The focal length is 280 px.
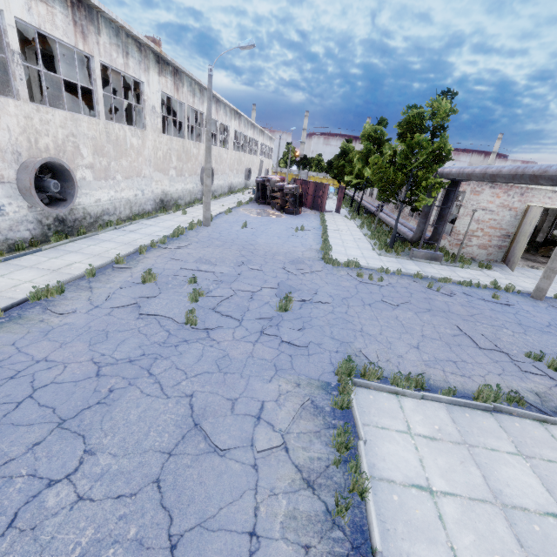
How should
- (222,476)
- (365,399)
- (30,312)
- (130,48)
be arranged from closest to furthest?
(222,476) < (365,399) < (30,312) < (130,48)

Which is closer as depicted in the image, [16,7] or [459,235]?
[16,7]

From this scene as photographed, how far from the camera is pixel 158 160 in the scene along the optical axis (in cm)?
1980

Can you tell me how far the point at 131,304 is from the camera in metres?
8.20

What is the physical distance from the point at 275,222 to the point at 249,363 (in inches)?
698

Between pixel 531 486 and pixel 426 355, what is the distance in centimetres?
340

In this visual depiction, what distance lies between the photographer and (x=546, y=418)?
587 centimetres

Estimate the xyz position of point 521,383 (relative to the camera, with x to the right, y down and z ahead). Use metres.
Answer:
(6.19, 2.67, 7.09)

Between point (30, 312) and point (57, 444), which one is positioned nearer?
point (57, 444)

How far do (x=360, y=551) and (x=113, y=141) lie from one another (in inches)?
743

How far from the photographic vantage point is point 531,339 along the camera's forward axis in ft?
30.6

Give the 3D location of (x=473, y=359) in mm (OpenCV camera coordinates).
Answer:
(5478, 2282, 7809)

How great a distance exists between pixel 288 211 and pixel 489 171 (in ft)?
59.1

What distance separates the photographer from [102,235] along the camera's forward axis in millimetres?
14156

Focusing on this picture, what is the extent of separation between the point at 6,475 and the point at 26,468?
0.21 meters

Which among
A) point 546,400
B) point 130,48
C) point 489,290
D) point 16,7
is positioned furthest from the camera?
point 130,48

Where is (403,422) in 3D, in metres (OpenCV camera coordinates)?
(2.46, 2.83, 5.48)

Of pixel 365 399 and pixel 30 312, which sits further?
pixel 30 312

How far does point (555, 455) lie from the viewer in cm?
519

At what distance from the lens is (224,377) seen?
602 cm

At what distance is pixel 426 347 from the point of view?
809cm

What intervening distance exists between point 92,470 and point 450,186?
19347 mm

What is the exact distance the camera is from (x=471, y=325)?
31.9ft
